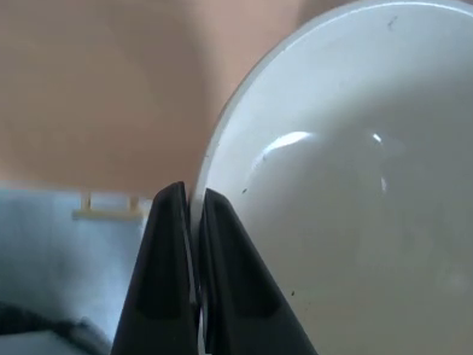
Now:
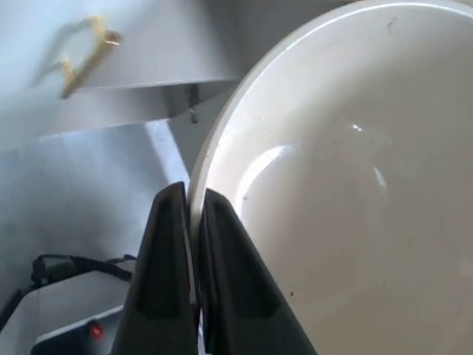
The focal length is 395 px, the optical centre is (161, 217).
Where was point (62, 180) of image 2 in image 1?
[37, 229]
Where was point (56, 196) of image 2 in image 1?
[27, 244]
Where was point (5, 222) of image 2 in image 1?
out of view
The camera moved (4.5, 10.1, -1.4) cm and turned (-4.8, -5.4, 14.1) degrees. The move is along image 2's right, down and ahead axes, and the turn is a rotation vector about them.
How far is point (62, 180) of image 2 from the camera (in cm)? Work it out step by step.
Same point in image 1: (37, 229)
Lens distortion: small
Without the rotation = (37, 229) rotated by (4.8, 5.4, -14.1) degrees = (79, 221)
Disparity in y = 221 - 180 = 41 px
Pixels from centre = 221 - 217 = 4 px
Depth = (focal length * move down - pixels from centre * move ahead) / disparity = (395 * 10.1 - 4 * (-1.4)) / 41 = (3989.5 - (-5.6)) / 41 = 3995.1 / 41 = 97.4 cm
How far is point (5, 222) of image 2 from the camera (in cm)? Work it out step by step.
Same point in image 1: out of view, so can't triangulate
Depth by eye ≈ 90.0 cm
